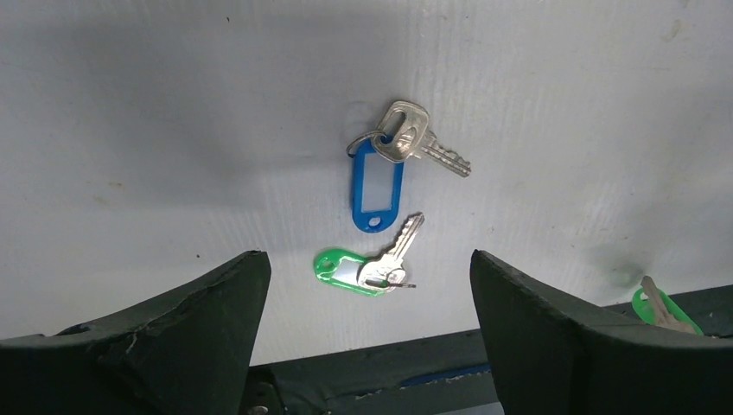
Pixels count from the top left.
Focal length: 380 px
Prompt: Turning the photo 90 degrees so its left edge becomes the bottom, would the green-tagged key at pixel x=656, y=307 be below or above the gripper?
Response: above

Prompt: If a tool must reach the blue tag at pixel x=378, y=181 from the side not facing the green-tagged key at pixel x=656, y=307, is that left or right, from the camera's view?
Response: left

